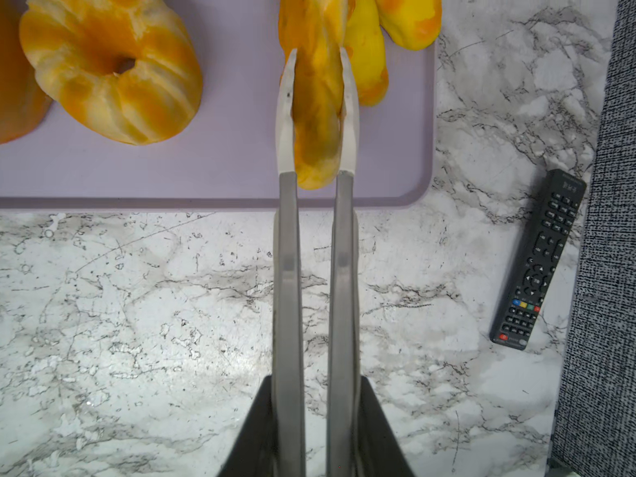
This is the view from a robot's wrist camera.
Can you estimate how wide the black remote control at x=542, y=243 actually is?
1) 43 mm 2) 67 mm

1)

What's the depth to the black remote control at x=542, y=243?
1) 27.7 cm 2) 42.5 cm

1)

